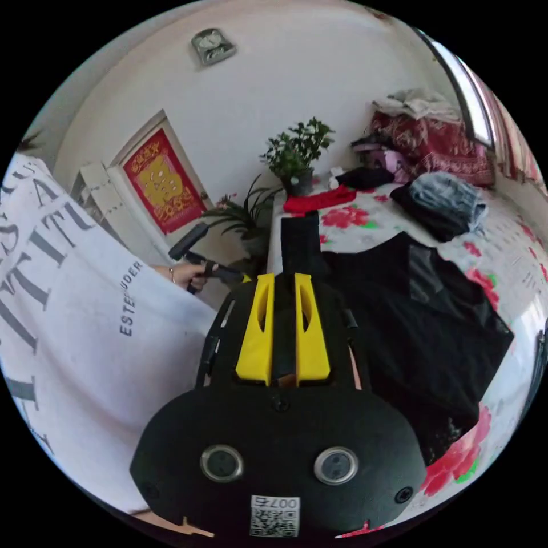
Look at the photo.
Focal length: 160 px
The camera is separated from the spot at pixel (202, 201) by 1242 millimetres.
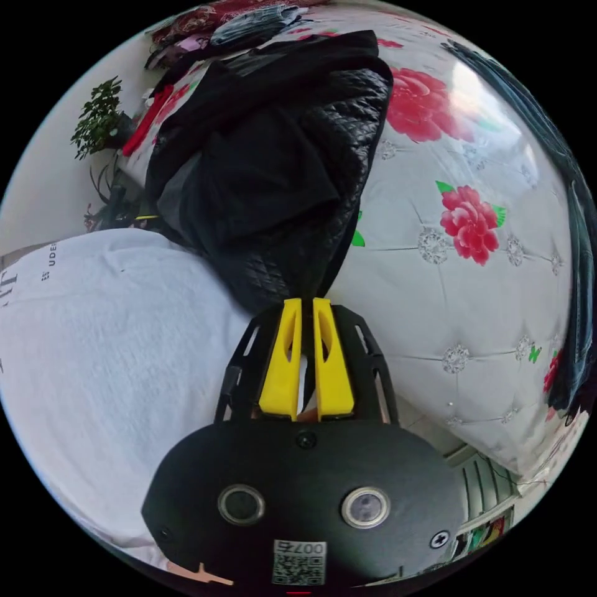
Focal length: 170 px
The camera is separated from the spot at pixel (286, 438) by 45 millimetres.
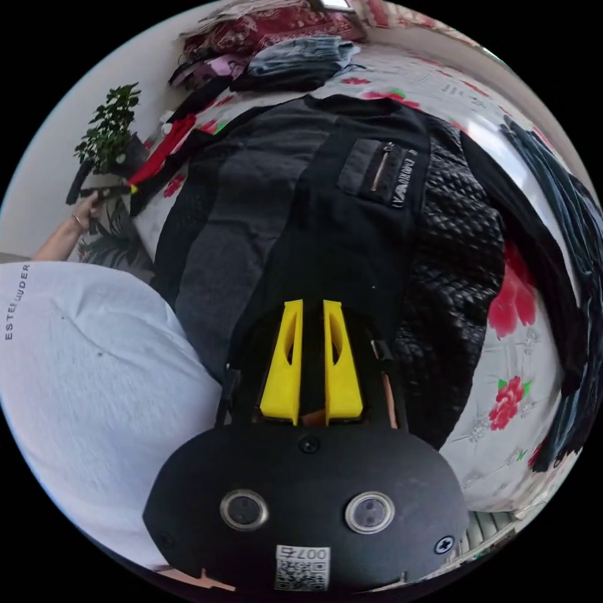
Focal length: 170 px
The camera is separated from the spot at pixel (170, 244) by 235 millimetres.
